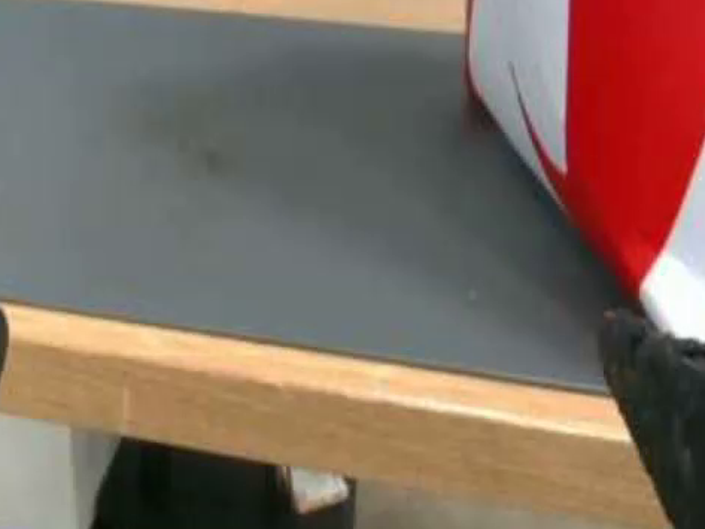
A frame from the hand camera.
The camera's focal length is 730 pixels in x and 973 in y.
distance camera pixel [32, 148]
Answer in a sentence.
Its depth is about 33.9 cm.
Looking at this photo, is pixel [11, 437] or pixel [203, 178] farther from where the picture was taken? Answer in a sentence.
The more distant is pixel [11, 437].
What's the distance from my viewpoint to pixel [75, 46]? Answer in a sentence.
Pixel [75, 46] sits about 47.5 cm away.
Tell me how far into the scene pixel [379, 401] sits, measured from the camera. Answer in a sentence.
That's 22.0 cm.
